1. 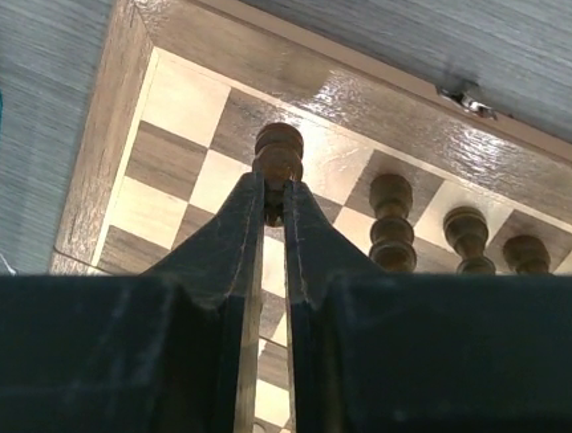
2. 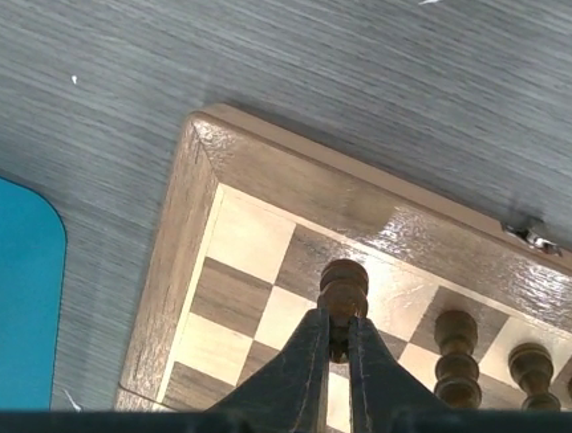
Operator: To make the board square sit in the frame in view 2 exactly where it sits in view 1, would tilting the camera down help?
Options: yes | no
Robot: yes
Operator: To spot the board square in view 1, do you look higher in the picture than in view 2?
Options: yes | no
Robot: yes
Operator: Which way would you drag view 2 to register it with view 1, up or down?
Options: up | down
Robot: up
